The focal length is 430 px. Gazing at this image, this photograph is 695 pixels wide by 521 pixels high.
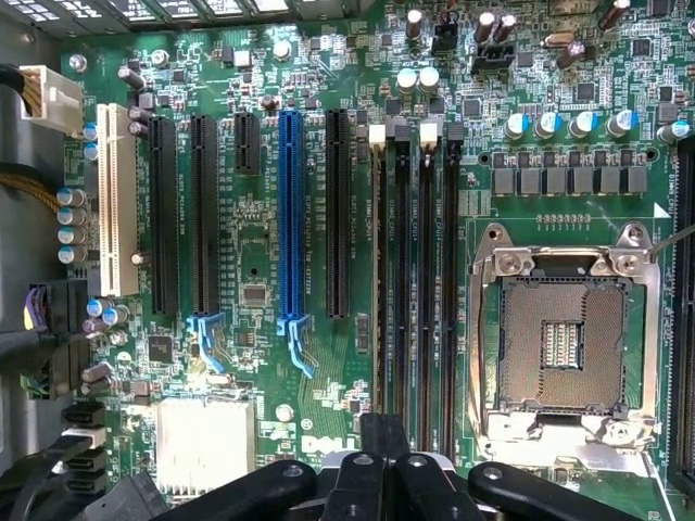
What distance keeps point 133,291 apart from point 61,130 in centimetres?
8.3

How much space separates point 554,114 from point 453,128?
0.04 metres

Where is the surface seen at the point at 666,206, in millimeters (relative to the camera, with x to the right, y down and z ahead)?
(132, -24, 174)

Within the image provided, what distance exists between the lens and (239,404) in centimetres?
19.8

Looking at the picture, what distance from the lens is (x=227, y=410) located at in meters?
0.20

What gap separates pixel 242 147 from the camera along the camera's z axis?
18.6cm

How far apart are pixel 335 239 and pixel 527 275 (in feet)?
0.27

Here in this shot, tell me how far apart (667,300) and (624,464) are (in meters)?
0.07

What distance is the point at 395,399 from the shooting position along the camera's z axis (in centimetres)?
19.0

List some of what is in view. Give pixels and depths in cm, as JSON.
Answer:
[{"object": "motherboard", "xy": [261, 358], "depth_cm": 19.9}, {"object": "empty processor socket", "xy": [566, 326], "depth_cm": 18.1}]

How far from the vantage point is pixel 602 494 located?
0.18 m

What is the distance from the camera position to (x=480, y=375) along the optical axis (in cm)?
18.6

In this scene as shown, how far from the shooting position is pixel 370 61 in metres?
0.19

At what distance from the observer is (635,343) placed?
0.585ft

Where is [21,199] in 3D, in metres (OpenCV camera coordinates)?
(-0.147, -0.030, 0.191)

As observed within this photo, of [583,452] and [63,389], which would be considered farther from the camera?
[63,389]
